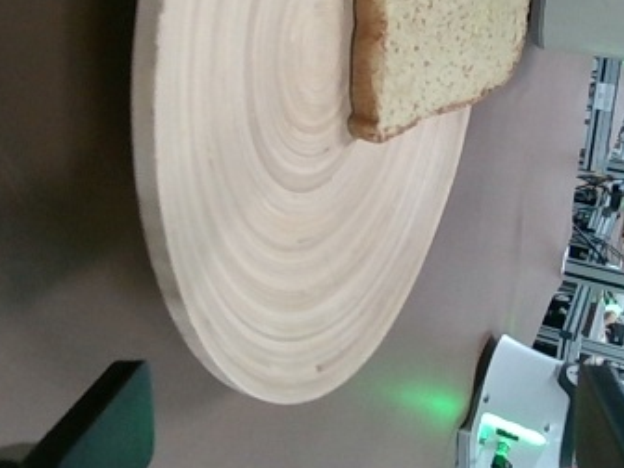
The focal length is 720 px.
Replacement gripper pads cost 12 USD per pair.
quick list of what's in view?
Bread slice, round wooden board, gripper fingers, table, white device with green light, metal framing

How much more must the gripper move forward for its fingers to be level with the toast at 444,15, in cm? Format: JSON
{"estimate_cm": 22.7}

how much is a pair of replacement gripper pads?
A pair costs 12 USD.

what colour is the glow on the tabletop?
The glow is green.

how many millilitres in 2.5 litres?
2.5 litres is 2500 millilitres.

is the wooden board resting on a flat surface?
Yes, it's lying on a flat tabletop.

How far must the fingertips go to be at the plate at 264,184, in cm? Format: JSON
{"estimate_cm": 14.4}

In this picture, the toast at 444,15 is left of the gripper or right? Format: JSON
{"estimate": "right"}

